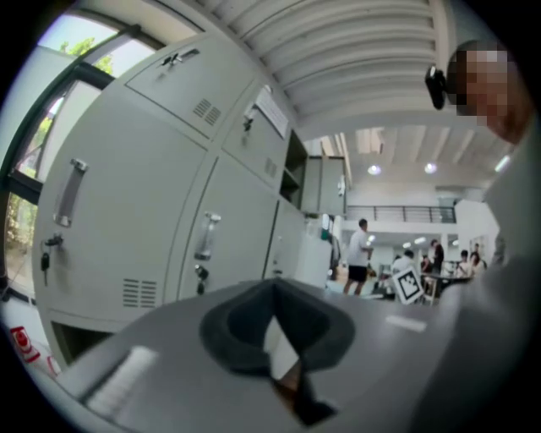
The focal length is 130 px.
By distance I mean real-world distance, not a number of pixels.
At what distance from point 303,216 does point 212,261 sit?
60.9 centimetres

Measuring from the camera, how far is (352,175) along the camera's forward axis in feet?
18.64

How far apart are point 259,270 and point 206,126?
51.7 cm

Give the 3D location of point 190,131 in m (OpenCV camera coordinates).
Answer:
(-0.213, -0.226, 0.265)

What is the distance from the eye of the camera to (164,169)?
0.743 ft

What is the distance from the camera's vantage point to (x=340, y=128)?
1.28m

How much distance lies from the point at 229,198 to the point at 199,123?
0.772ft

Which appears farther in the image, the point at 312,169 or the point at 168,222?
the point at 312,169

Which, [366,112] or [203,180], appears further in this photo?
[366,112]

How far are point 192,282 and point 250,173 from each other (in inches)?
15.15

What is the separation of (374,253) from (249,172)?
7.42m

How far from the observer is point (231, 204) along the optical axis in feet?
1.24

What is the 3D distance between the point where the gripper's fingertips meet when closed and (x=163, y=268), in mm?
280

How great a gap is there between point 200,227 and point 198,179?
122mm

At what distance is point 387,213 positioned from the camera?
487.8 centimetres

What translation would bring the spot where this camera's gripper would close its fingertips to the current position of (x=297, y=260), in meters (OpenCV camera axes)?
(0.140, 0.196, 0.599)

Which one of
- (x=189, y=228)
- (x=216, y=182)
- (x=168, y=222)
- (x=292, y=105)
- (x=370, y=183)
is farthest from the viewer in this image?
(x=370, y=183)

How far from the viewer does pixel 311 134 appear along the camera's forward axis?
4.856ft

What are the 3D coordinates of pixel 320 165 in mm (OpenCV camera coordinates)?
(340, -358, 814)

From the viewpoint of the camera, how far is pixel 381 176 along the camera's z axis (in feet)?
15.87

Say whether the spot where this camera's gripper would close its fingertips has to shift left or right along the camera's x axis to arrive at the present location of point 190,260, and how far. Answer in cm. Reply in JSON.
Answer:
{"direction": "left", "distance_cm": 20.5}

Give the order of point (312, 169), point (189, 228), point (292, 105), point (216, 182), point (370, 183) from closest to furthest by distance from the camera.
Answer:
1. point (189, 228)
2. point (216, 182)
3. point (312, 169)
4. point (292, 105)
5. point (370, 183)

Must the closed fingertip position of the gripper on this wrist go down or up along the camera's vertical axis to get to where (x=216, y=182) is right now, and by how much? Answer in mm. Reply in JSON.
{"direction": "up", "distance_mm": 152}

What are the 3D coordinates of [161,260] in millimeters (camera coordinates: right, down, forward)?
(-243, 95, 221)

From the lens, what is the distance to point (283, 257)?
23.44 inches

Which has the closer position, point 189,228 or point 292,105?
point 189,228

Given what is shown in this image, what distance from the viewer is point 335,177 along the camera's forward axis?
2.463 feet
